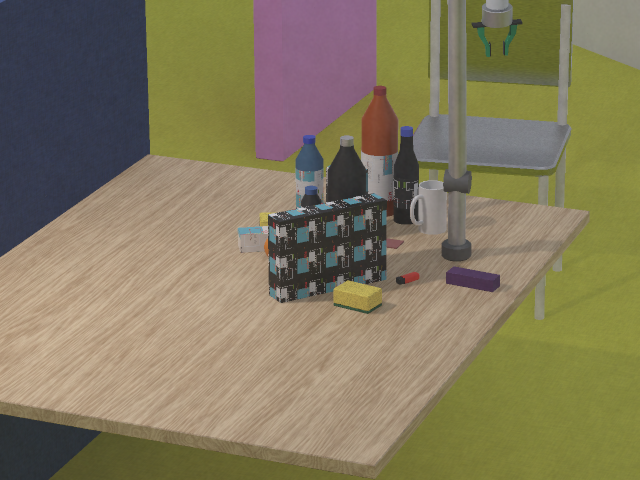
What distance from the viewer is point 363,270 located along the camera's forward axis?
5.240 metres

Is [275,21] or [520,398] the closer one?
[520,398]

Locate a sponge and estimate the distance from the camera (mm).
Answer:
(357,297), 5097 mm

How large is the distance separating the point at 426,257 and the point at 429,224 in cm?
15.0

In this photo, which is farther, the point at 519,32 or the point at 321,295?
the point at 519,32

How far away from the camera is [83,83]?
570.0cm

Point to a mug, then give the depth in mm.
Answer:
(430,208), 5521 mm

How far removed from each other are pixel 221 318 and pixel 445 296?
1.645 feet

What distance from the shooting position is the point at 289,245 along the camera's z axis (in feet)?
16.794

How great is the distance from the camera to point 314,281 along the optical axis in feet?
17.001

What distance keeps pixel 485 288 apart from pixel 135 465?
1.148m

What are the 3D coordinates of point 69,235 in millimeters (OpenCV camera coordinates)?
(-588, -11, 5550)

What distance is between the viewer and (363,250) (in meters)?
5.223

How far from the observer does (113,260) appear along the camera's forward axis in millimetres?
5399

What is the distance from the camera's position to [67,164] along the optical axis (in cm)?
567.6

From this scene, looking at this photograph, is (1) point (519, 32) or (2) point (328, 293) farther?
(1) point (519, 32)

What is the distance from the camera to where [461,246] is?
211.55 inches

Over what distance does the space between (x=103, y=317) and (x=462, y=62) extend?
3.163 feet

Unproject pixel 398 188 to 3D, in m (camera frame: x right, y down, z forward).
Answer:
(0.185, -0.122, 5.581)
